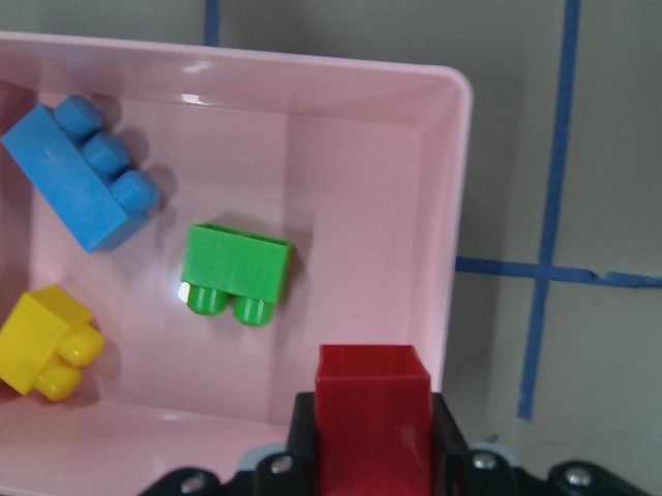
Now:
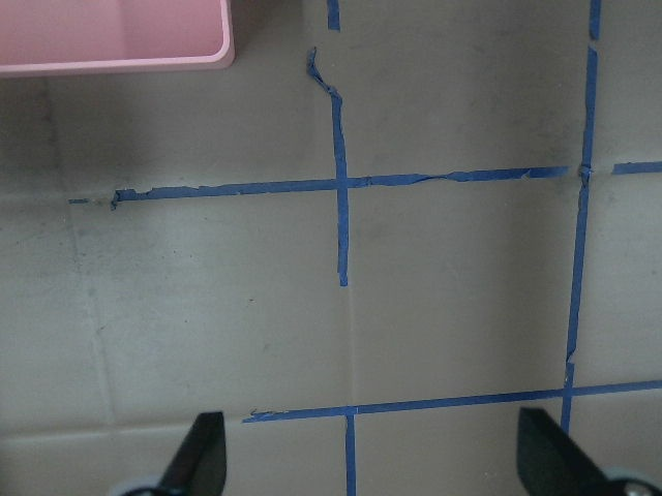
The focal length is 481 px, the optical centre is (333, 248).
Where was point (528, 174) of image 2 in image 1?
out of view
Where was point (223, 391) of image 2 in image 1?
out of view
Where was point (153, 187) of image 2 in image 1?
out of view
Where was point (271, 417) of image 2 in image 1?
out of view
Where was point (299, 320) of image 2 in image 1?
out of view
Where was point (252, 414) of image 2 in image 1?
out of view
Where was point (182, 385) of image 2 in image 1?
out of view
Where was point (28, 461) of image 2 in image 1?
out of view
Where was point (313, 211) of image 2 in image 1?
out of view
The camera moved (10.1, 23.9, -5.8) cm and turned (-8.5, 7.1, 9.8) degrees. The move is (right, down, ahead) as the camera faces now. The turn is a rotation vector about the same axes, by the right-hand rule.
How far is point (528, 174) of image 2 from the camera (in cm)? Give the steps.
In image 1: out of view, so can't triangulate
Depth ≈ 46.4 cm
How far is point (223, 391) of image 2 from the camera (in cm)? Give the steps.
In image 1: out of view, so can't triangulate
Depth ≈ 49.4 cm
